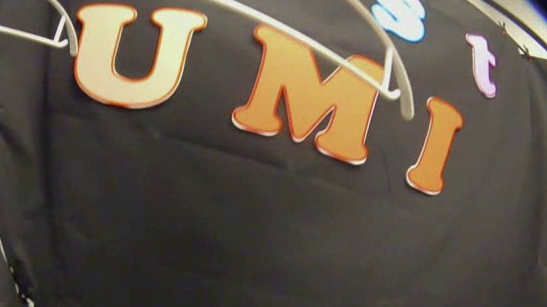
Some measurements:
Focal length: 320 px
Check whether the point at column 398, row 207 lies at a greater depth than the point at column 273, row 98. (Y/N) Y.
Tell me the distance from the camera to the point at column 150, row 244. Maybe 70.7 cm.
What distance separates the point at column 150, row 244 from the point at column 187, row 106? I'd say 39.7 cm.
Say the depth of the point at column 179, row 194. That's 70.0 cm.
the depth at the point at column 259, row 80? 68.6 cm, roughly.
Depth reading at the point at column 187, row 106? It's about 67.0 cm away.
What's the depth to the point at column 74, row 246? I'd estimate 68.7 cm.
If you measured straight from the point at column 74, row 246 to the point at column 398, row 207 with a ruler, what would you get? They're about 91.7 cm apart.
